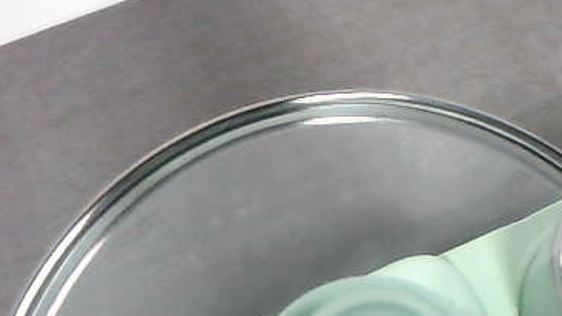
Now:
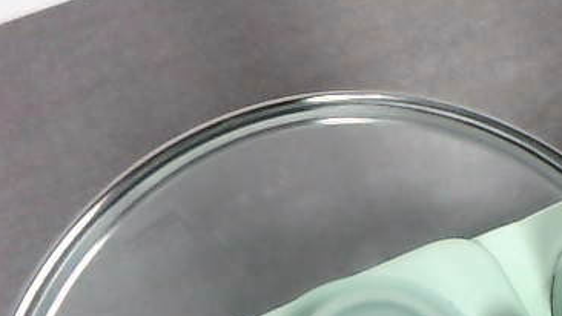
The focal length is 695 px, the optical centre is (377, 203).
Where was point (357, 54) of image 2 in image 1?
[325, 77]
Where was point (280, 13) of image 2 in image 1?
[248, 38]
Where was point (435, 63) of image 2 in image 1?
[402, 84]
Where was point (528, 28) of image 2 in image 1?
[493, 47]
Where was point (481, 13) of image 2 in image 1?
[446, 33]
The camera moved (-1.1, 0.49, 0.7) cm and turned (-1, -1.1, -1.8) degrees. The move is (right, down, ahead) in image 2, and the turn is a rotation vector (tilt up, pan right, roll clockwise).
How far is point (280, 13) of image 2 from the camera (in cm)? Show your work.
Same point in image 1: (248, 38)
Lens distortion: small
Without the rotation = (248, 38) rotated by (1, 1.1, 1.8) degrees = (267, 22)
Disparity in x = 267 - 280 = -13 px
Pixels from centre = 267 - 377 = -110 px
Depth = (focal length * move right - pixels from centre * move ahead) / disparity = (695 * (-1.1) - (-110) * 0.7) / (-13) = (-764.5 - (-77)) / (-13) = -687.5 / (-13) = 52.9 cm
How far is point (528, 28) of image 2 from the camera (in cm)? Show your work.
Same point in image 1: (493, 47)
Lens distortion: small
Without the rotation = (493, 47) rotated by (1, 1.1, 1.8) degrees = (512, 38)
Disparity in x = 512 - 528 = -16 px
Pixels from centre = 512 - 377 = 135 px
Depth = (focal length * move right - pixels from centre * move ahead) / disparity = (695 * (-1.1) - 135 * 0.7) / (-16) = (-764.5 - 94.5) / (-16) = -859 / (-16) = 53.7 cm
